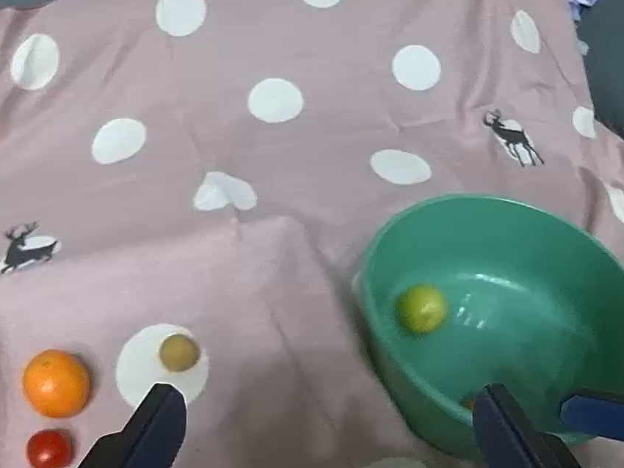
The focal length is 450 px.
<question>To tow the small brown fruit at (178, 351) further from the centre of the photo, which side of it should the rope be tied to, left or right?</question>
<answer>left</answer>
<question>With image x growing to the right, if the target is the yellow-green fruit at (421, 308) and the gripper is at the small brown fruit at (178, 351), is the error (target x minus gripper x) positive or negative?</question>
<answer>positive</answer>
